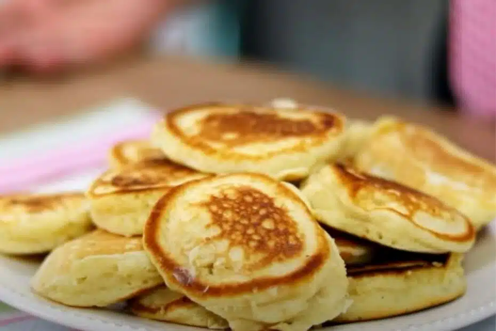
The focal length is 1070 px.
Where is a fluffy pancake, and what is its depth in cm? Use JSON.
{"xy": [250, 139], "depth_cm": 43.5}
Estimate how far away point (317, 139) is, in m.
0.432
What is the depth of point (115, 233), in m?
0.407
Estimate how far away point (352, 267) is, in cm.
39.4
